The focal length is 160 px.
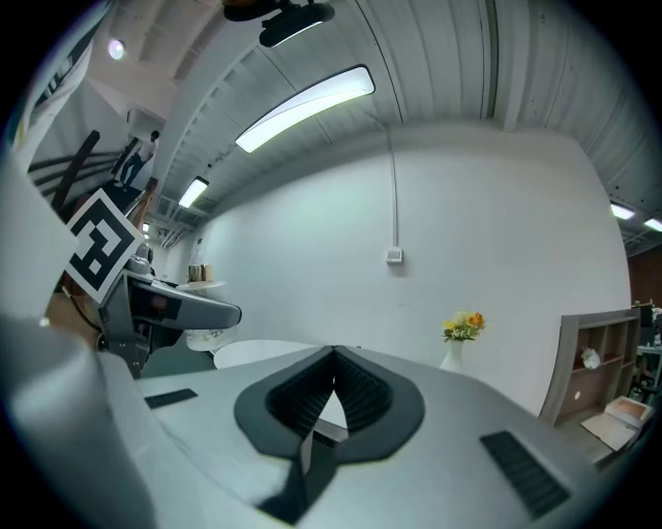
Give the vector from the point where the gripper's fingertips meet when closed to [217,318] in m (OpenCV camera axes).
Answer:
(-0.103, -0.003, 0.018)

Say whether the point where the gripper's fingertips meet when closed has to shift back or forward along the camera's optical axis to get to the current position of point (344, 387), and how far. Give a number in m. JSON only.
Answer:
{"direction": "back", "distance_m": 0.019}

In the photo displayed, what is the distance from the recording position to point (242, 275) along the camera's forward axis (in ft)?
4.628

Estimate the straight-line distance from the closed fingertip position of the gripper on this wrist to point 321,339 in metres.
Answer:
0.920

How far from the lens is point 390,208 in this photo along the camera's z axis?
898 millimetres

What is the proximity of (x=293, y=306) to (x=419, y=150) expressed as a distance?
143.9cm

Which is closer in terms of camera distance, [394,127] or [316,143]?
[394,127]

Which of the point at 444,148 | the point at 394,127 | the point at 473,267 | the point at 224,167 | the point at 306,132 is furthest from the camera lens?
the point at 224,167

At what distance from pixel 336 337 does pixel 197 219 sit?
359.1 centimetres

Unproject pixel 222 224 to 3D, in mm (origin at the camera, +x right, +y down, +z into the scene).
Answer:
(-1551, -582, 1884)

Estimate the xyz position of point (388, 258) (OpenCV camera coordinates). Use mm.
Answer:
(294, -39, 808)

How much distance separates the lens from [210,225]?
2.135 metres

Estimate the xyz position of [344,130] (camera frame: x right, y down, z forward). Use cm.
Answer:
(10.6, -126.3, 118.1)

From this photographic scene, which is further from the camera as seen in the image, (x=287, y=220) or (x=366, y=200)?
(x=287, y=220)

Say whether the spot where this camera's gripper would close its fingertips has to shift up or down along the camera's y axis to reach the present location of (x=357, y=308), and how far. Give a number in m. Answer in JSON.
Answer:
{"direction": "down", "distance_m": 0.190}

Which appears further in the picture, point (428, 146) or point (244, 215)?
point (244, 215)

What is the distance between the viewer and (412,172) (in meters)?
0.874

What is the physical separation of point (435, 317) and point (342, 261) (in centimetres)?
60.9

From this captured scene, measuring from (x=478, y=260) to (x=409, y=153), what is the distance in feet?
2.786

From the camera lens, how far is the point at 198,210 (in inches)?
90.38

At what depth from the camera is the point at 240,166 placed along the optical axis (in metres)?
1.621

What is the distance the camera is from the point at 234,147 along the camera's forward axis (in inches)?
53.22

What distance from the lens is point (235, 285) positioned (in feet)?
4.730

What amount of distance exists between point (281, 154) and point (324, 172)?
0.723m

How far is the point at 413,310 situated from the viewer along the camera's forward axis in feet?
2.426

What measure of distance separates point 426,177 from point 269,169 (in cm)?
171.9

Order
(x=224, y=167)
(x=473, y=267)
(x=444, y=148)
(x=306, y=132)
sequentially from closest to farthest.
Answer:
(x=473, y=267)
(x=444, y=148)
(x=306, y=132)
(x=224, y=167)
